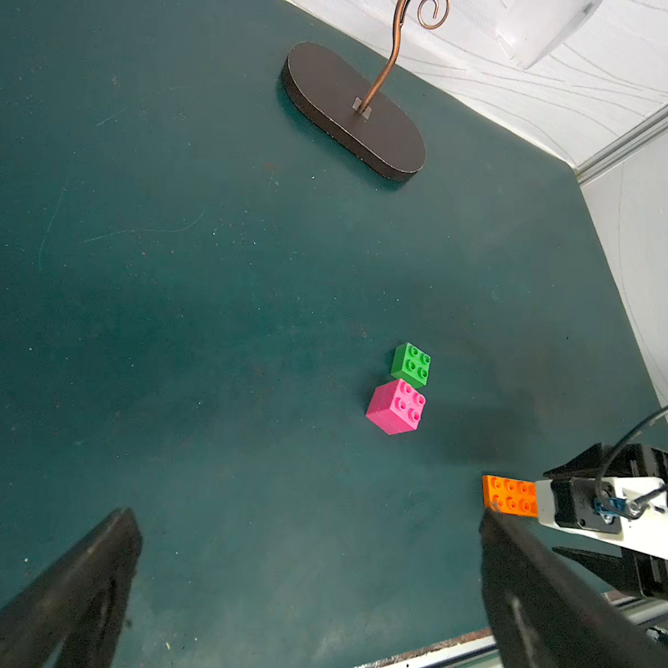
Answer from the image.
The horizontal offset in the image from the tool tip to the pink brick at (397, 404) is 0.072 m right.
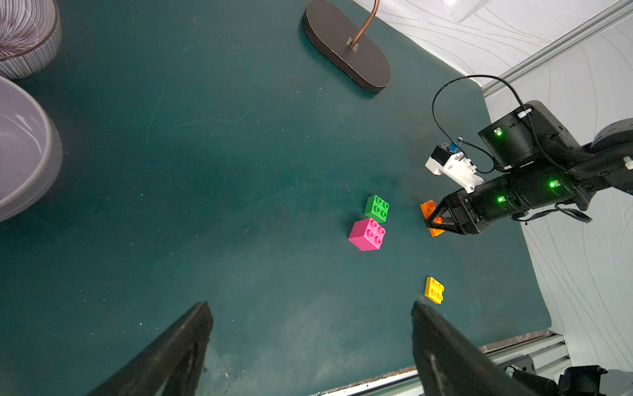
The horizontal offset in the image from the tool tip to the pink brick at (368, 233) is 0.076 m right.
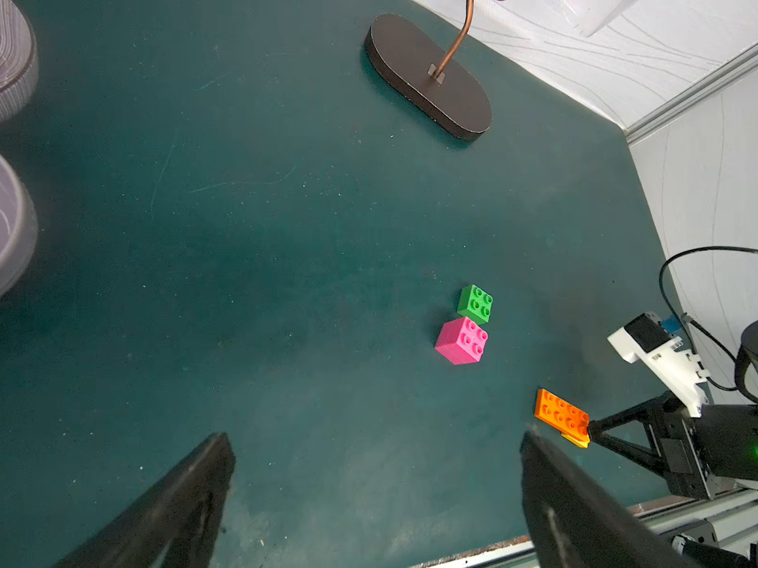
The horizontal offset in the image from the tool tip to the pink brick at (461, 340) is 0.079 m right.
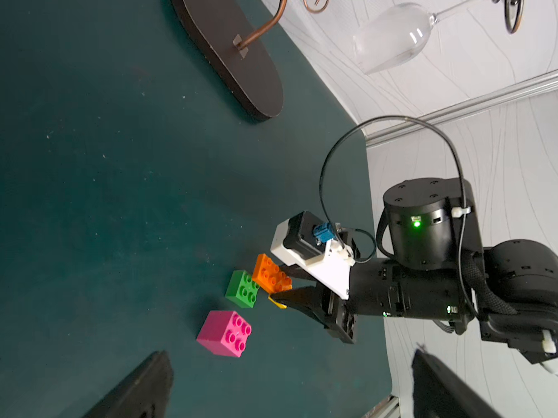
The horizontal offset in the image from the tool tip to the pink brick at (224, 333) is 0.067 m left.
